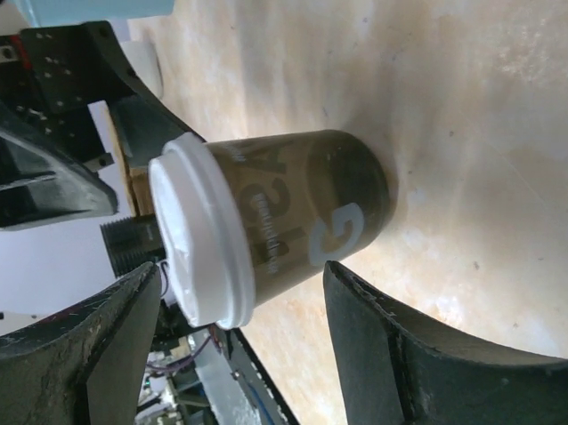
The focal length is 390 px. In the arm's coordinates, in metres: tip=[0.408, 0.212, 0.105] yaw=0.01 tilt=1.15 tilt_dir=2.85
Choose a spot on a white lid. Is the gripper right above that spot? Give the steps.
White lid: at (211, 276)
Spot straight below the gripper: (245, 267)
Gap right in the picture ~ -0.003 m
Gap up in the picture ~ 0.000 m
Picture right, in the arm's axes = (cos(yaw), sin(yaw)) = (cos(0.01), sin(0.01)) = (1.000, 0.010)
Picture up, in the arm's axes = (-sin(yaw), cos(yaw)) = (-0.010, 1.000)
Move = gap right * picture right + gap up * picture up = -0.003 * (1.000, 0.010) + 0.000 * (-0.010, 1.000) = (-0.003, 0.000) m
New position = tip + move = (0.408, 0.212) + (-0.003, 0.000) = (0.405, 0.212) m
Distance to move = sqrt((-0.003)**2 + 0.000**2) = 0.003 m
Lined up (within 0.02 m)? 0.003 < 0.02, so yes
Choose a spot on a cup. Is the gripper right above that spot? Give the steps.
Cup: at (271, 202)
Spot straight below the gripper: (245, 267)
Gap right in the picture ~ -0.015 m, after correcting for the viewing angle (in raw pixels, the point is right of the landing spot)
Gap up in the picture ~ 0.017 m
Picture right, in the arm's axes = (cos(yaw), sin(yaw)) = (cos(0.01), sin(0.01)) = (1.000, 0.010)
Picture up, in the arm's axes = (-sin(yaw), cos(yaw)) = (-0.010, 1.000)
Move = gap right * picture right + gap up * picture up = -0.015 * (1.000, 0.010) + 0.017 * (-0.010, 1.000) = (-0.015, 0.017) m
New position = tip + move = (0.408, 0.212) + (-0.015, 0.017) = (0.393, 0.229) m
Distance to move = sqrt((-0.015)**2 + 0.017**2) = 0.023 m
Lined up (within 0.02 m)? 0.023 >= 0.02, so no
